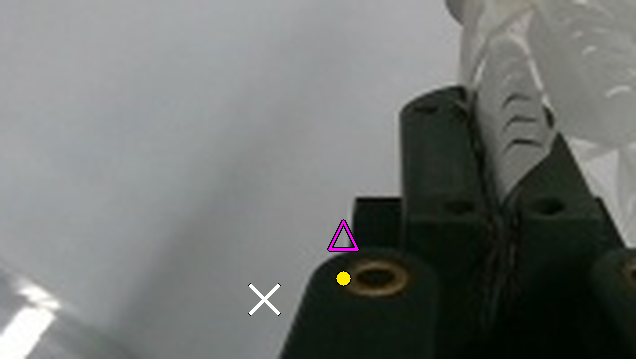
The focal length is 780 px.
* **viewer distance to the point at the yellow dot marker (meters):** 0.075
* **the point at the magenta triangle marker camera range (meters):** 0.276
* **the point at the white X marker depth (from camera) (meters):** 0.268
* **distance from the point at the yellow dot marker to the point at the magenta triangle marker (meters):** 0.201
